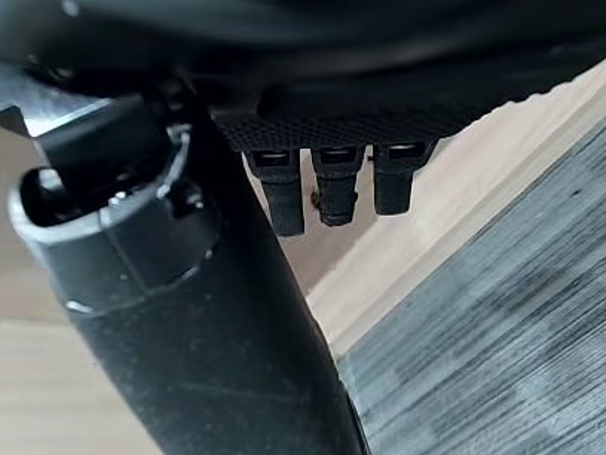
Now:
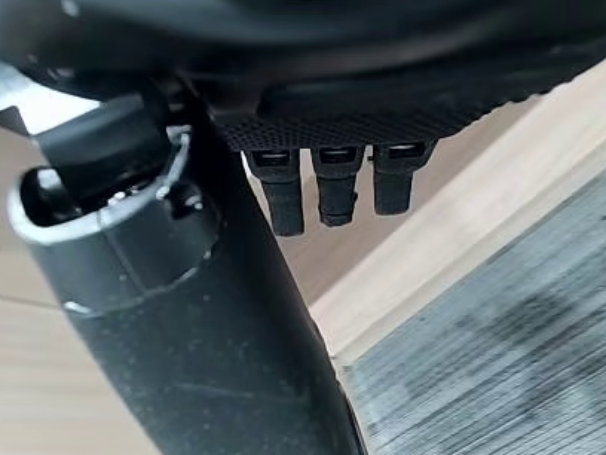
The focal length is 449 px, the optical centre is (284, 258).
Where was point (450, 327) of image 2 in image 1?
[436, 311]
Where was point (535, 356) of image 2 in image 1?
[515, 332]
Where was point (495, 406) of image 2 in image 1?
[480, 384]
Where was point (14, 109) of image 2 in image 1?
on the gripper
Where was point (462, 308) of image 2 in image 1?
[446, 291]
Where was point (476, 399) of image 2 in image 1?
[462, 379]
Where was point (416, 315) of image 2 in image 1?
[402, 301]
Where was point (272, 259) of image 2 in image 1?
on the gripper
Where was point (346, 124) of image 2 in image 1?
on the gripper
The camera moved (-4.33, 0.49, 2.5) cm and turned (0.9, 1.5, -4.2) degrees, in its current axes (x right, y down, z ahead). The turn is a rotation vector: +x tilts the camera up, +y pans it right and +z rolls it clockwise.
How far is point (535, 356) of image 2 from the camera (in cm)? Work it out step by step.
Same point in image 1: (515, 332)
Lens distortion: small
With the camera's turn undone = (515, 332) rotated by (-0.9, -1.5, 4.2) degrees = (495, 354)
Disparity in x = 495 - 535 = -40 px
Pixels from centre = 495 - 284 = 211 px
Depth = (focal length * move right - pixels from centre * move ahead) / disparity = (449 * (-4.33) - 211 * 2.5) / (-40) = (-1944.17 - 527.5) / (-40) = -2471.67 / (-40) = 61.8 cm
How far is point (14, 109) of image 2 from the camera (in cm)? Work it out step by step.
Same point in image 1: it moves with the camera, so can't triangulate
Depth by eye ≈ 5.6 cm
